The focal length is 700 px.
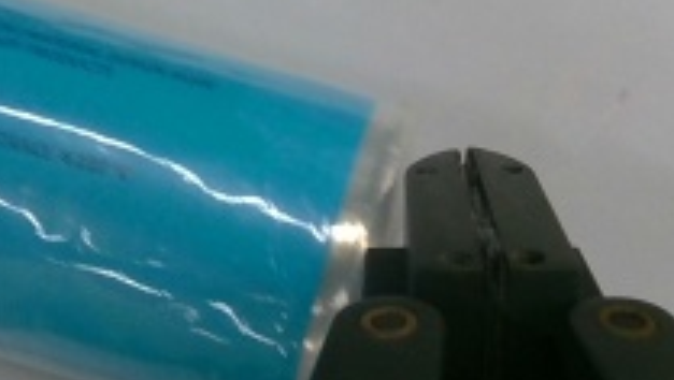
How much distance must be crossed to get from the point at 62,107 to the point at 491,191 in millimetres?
71

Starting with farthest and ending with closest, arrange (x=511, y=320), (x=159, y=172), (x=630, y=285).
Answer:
1. (x=630, y=285)
2. (x=159, y=172)
3. (x=511, y=320)

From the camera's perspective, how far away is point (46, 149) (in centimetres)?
11.8

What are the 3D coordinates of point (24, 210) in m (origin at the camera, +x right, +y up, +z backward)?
(-0.049, -0.003, -0.117)

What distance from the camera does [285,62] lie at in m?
0.165

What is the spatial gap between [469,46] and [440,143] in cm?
2.5

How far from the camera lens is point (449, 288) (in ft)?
0.261

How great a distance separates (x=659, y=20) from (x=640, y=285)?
0.065 metres

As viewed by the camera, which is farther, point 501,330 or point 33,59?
point 33,59

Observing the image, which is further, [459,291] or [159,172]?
[159,172]

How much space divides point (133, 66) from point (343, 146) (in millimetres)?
48

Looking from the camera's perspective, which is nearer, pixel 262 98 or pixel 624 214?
pixel 262 98

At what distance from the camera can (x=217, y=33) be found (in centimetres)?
16.7

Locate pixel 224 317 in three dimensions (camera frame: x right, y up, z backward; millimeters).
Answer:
(-17, -20, -111)

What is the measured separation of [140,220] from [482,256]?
0.059 metres

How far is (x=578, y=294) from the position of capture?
0.078 meters

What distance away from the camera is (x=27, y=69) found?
12.3 centimetres

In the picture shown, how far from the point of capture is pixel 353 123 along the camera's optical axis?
102mm

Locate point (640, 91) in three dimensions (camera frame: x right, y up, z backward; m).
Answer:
(0.073, 0.024, -0.161)

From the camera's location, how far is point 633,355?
65mm

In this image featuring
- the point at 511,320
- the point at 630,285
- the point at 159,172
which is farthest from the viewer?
the point at 630,285

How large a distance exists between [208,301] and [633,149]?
10.4cm

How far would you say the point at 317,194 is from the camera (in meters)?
0.097
